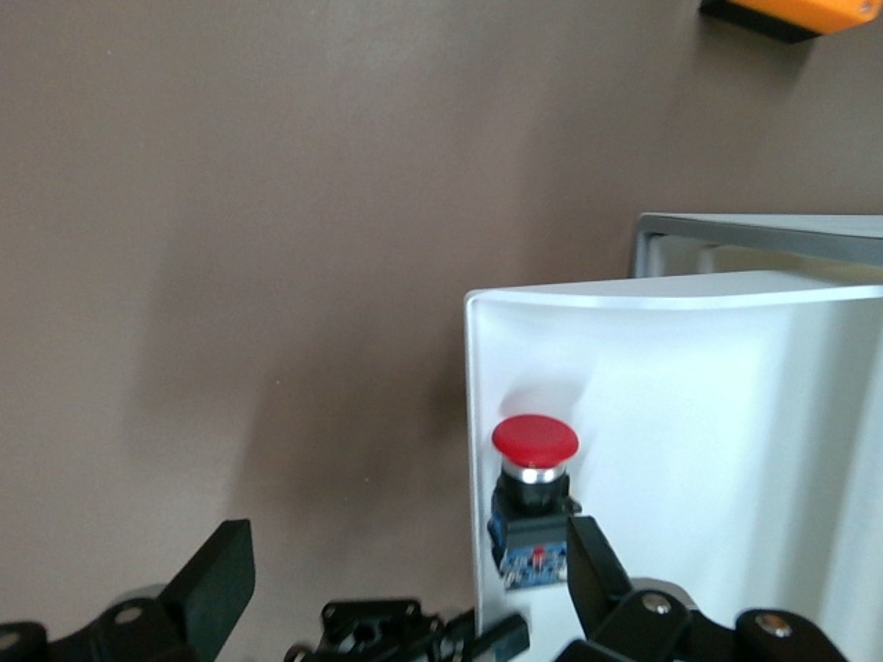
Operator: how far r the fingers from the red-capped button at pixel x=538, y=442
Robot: 3.2 in
